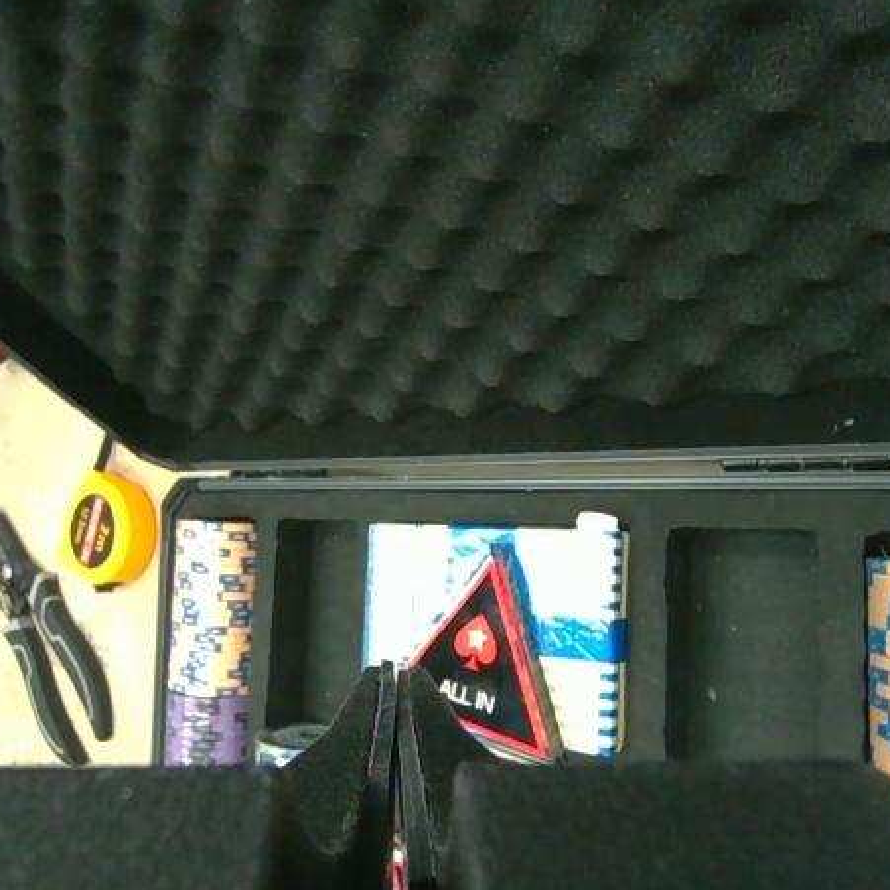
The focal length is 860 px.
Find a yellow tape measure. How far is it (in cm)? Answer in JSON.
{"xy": [107, 547], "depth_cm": 44.8}
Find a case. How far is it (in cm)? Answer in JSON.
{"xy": [642, 251], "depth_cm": 22.5}
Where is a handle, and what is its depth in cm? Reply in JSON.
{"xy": [72, 650], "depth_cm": 47.5}
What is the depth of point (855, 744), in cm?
21.5
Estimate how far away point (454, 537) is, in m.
0.280
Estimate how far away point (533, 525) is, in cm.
27.0
